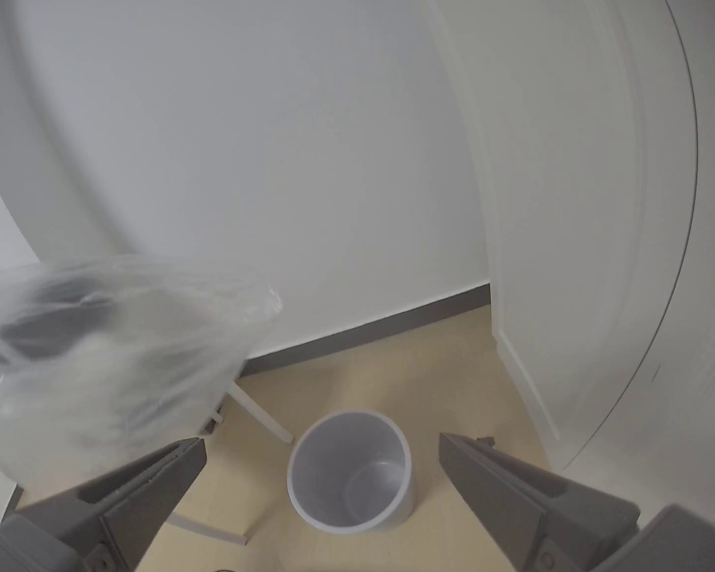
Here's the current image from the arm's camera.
Q: please estimate depth for the point at x=379, y=200
No need to be exact.
A: 67 cm
Q: Is distance camera to the point at x=524, y=244 smaller than 20 cm? Return a boolean.
A: false
Q: Tell which is farther away: the point at x=174, y=115 or the point at x=348, y=299.
A: the point at x=348, y=299
Q: Distance from the point at x=300, y=318 to the point at x=253, y=208? No need to be exact.
A: 40 cm
Q: What's the z-distance of the point at x=300, y=318 from the camera? No need to be exact.
A: 86 cm
Q: farther from camera: the point at x=273, y=401 or the point at x=253, y=208?
A: the point at x=273, y=401
Q: Straight-line distance, the point at x=174, y=115 to the point at x=379, y=200? No need to be exact.
A: 60 cm
Q: Estimate the distance that separates the point at x=524, y=244 and the point at x=348, y=299. No need to be exact.
A: 56 cm
